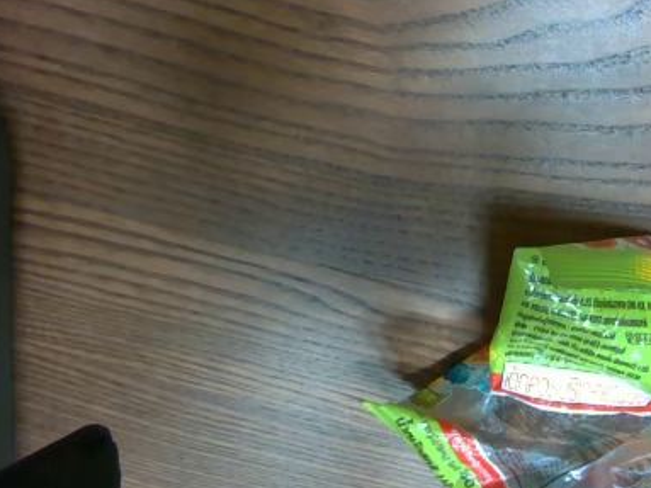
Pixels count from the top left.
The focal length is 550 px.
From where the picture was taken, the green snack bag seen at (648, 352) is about 16.2 cm away.
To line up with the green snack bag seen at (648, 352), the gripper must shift right.
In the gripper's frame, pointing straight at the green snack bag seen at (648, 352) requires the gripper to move down.
